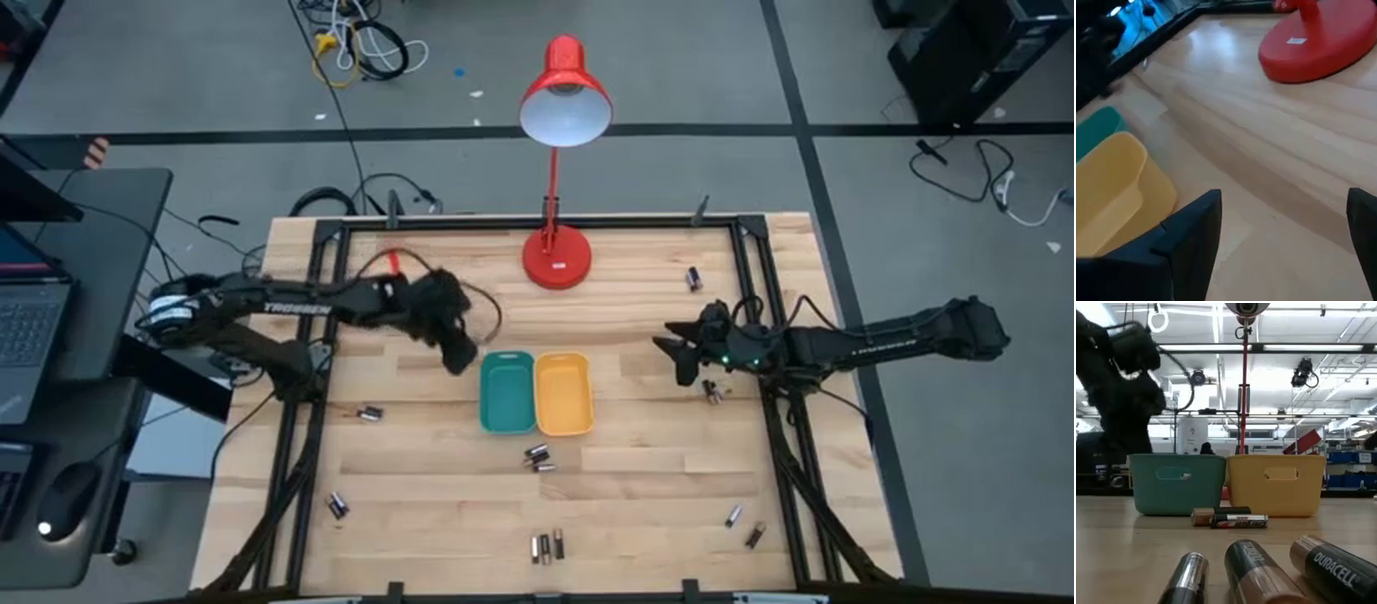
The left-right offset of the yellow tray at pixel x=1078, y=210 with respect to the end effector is 0.193 metres to the left.
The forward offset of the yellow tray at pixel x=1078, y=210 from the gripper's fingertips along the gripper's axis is 0.142 metres.
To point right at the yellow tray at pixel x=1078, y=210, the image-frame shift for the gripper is down.
